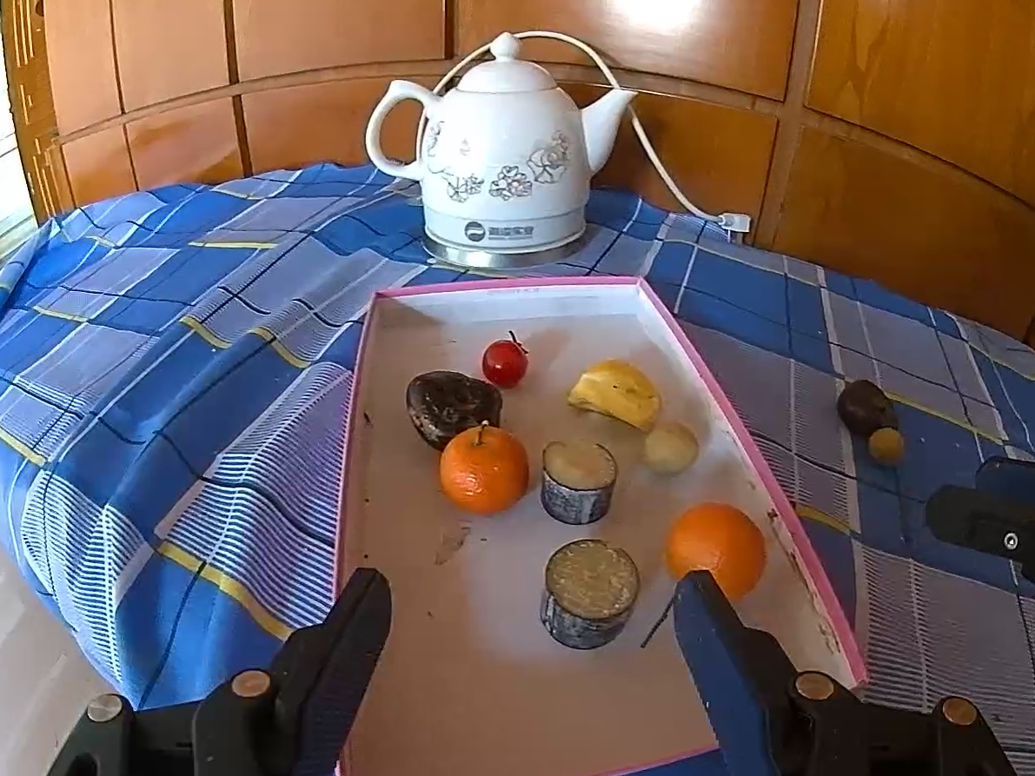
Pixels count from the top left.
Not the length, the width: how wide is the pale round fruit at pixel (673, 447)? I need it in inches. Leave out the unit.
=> 1.1
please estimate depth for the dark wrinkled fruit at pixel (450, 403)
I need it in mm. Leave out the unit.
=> 252
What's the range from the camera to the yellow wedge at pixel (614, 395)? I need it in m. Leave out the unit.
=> 0.268
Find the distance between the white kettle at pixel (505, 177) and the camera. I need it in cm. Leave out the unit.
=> 37.6
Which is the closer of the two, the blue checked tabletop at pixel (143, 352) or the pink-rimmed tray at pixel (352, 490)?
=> pink-rimmed tray
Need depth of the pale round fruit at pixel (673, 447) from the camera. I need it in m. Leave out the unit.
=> 0.248
